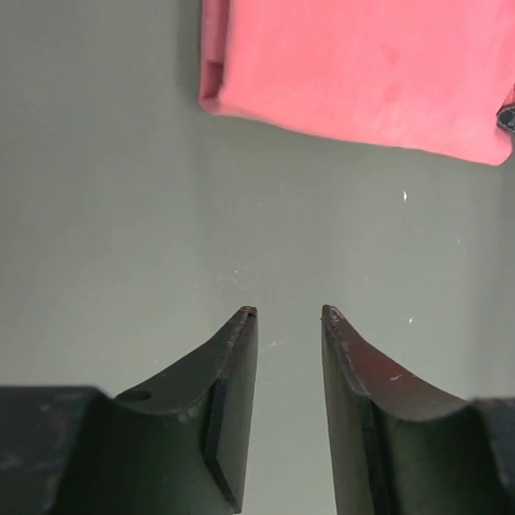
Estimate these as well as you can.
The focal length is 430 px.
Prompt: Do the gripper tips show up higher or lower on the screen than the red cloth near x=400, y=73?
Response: lower

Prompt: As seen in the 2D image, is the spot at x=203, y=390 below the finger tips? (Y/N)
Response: Y

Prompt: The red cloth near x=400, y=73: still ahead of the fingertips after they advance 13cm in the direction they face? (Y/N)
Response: Y

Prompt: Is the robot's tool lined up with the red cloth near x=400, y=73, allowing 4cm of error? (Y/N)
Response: N

